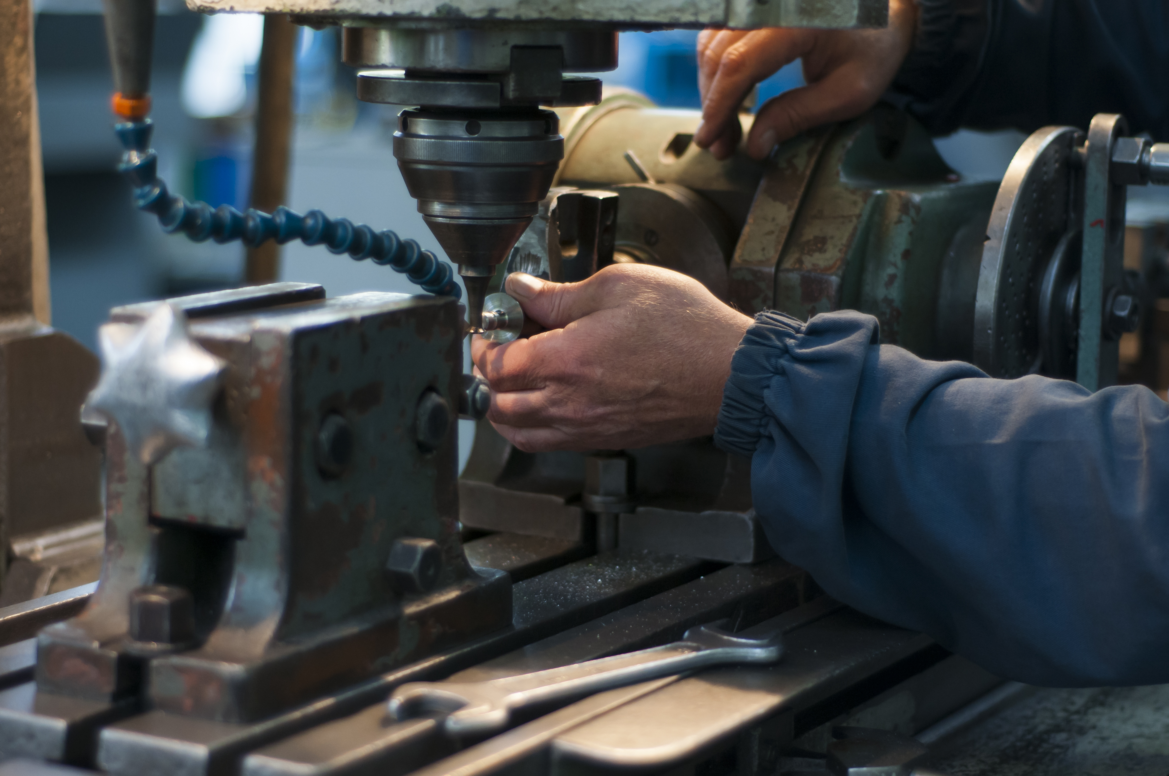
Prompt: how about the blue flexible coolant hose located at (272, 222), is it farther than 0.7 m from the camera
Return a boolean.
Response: true

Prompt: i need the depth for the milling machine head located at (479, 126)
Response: 1.091 m

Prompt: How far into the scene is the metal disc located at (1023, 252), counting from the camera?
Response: 1.290 m

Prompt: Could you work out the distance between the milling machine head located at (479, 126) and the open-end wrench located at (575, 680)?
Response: 0.310 m

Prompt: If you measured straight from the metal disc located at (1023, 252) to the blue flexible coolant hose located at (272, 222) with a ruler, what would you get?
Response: 0.498 m

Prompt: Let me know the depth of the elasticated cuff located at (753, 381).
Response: 1.106 m

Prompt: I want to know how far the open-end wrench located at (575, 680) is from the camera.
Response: 0.997 m

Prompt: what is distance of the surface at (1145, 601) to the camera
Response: 1.041 m

